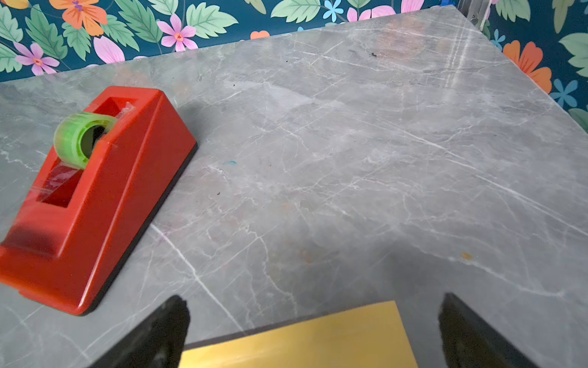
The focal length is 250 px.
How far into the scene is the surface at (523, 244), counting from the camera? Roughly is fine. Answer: 6 in
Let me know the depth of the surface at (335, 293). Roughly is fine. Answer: 7 in
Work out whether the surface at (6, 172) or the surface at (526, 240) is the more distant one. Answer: the surface at (6, 172)
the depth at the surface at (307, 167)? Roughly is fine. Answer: 9 in
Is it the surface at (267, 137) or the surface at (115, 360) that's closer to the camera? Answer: the surface at (115, 360)
